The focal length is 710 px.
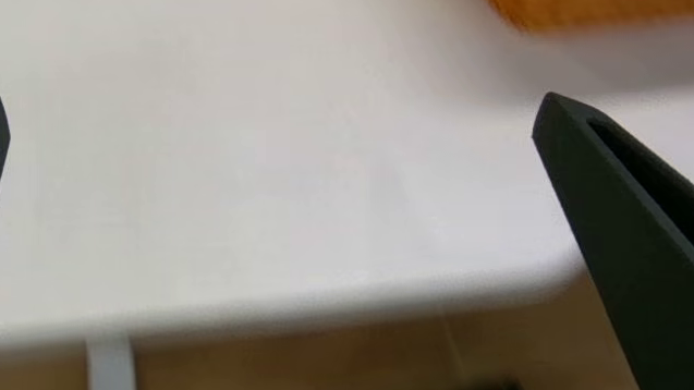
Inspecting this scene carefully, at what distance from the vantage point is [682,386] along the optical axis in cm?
9.2

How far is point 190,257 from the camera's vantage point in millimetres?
323

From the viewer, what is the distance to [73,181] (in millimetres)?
335

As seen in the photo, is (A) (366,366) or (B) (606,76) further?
(A) (366,366)

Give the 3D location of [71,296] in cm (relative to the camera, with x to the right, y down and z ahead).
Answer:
(-12.3, 4.6, 30.1)

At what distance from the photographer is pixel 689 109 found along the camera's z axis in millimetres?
434

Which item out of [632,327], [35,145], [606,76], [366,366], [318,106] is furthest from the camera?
[366,366]

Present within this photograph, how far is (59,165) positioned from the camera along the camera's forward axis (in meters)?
0.339

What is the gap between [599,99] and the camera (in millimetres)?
428

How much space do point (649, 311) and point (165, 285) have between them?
9.74 inches

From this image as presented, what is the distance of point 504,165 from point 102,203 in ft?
0.685

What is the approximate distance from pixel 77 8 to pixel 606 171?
37.7 cm

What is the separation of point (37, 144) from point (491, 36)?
0.909ft

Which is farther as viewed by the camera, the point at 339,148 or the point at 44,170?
the point at 339,148

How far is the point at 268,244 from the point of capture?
1.098 feet

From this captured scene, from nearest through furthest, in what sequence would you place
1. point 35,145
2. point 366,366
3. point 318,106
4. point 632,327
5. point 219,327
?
point 632,327, point 219,327, point 35,145, point 318,106, point 366,366

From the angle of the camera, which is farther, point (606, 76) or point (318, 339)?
point (318, 339)

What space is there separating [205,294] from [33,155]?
0.119 meters

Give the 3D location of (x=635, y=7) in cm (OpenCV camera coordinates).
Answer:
(16.0, -10.7, 42.0)

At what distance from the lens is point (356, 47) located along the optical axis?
42.3 cm

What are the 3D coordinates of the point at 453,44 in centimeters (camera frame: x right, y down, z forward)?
(6.3, -9.2, 43.7)

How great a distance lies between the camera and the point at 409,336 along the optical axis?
1013mm

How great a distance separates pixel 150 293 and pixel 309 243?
78 mm
